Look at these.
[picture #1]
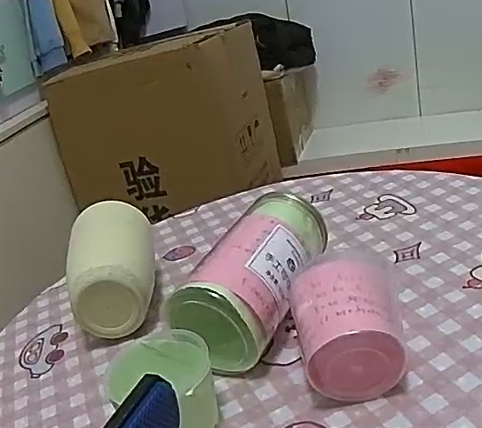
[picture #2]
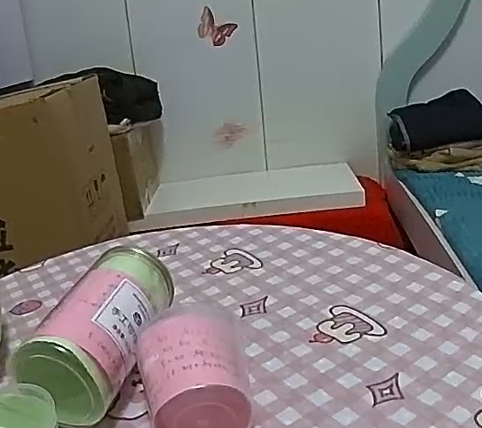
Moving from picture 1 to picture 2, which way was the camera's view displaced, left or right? right
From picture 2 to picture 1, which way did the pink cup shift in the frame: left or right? right
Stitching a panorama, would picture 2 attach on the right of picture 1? yes
